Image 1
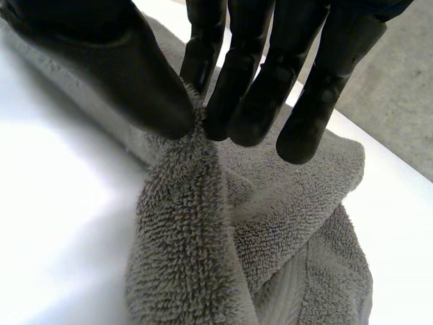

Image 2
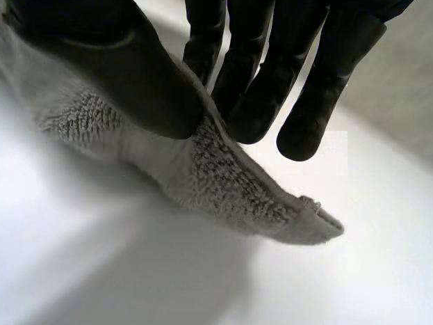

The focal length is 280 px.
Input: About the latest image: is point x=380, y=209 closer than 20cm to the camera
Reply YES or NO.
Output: NO
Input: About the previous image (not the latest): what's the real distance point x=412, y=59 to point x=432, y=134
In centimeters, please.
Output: 15.7
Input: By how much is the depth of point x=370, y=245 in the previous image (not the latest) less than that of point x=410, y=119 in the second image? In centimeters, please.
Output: 24.4
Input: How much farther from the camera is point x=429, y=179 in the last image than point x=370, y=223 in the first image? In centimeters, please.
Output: 18.6
